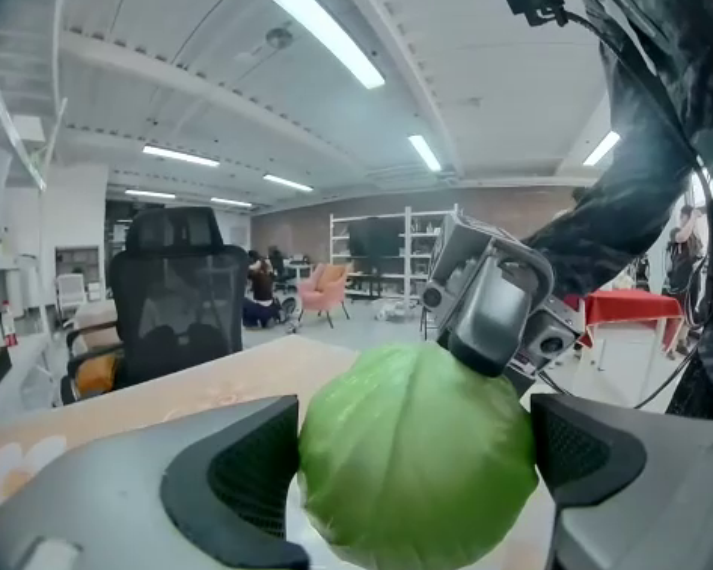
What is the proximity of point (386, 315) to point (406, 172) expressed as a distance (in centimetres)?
303.6

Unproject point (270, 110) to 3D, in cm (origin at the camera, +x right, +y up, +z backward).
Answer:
(-128.3, 234.1, -267.6)

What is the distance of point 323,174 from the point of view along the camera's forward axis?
5.029 metres

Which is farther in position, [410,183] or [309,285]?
[410,183]

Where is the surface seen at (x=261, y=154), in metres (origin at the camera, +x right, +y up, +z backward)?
(-1.921, 2.468, -4.040)

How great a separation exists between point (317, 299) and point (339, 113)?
2.647 meters

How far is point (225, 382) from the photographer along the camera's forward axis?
37.7 centimetres

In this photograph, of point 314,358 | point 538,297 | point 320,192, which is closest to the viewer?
point 538,297

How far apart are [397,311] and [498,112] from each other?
3230 millimetres

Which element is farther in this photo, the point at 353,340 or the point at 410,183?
the point at 410,183

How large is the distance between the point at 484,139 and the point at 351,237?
3.364 m

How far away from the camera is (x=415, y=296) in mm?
4352

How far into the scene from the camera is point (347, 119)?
2888 mm

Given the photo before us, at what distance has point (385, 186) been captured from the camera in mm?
4865

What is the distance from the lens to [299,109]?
8.751 feet

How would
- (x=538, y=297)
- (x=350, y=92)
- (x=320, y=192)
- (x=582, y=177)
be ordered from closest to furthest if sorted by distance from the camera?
(x=538, y=297), (x=350, y=92), (x=582, y=177), (x=320, y=192)

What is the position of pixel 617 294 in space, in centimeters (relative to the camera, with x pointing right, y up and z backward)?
(142.7, -7.0, -75.6)

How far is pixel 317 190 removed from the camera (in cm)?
545.5

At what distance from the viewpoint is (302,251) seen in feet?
19.002

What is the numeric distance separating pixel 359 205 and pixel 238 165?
9.072ft

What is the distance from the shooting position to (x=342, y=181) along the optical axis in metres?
5.291

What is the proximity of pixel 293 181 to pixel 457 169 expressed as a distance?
3.534 metres

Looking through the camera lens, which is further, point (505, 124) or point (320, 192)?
point (320, 192)
